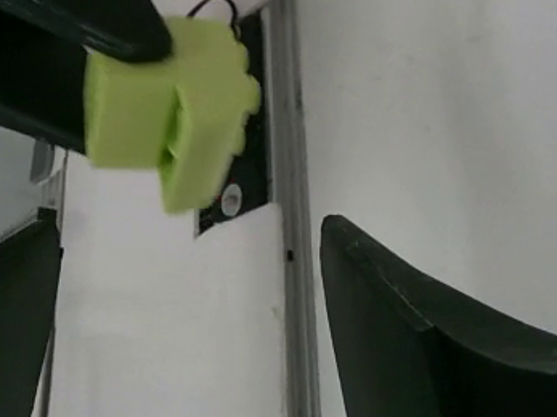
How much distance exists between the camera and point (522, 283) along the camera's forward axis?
361 mm

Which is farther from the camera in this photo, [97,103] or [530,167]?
[530,167]

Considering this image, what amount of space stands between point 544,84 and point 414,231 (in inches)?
4.65

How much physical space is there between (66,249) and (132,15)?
0.785 meters

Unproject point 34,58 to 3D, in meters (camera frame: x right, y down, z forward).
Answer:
(-0.077, -0.047, 0.190)

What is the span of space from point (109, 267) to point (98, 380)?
0.130 m

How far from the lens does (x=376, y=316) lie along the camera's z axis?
10.1cm

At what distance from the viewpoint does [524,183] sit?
0.369 m

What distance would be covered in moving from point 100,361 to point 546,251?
1.751 ft

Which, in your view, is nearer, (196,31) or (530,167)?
(196,31)

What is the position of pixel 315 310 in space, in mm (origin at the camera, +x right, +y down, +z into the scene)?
(26, 74, 480)

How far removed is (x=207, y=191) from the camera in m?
0.166

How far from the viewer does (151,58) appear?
15.5 cm

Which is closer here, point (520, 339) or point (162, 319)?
point (520, 339)

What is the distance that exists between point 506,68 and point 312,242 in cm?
19.0

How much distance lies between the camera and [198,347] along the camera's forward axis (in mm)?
581

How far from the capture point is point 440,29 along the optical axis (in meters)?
0.433

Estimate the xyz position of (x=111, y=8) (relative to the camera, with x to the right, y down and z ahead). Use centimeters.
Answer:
(-4.2, -5.1, 15.4)

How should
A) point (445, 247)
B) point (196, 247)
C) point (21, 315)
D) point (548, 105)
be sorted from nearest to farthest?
point (21, 315)
point (548, 105)
point (445, 247)
point (196, 247)

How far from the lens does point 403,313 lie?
91 mm

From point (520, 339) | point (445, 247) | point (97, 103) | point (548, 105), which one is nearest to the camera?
point (520, 339)

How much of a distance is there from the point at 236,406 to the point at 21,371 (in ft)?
1.396

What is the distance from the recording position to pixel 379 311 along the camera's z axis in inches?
3.89
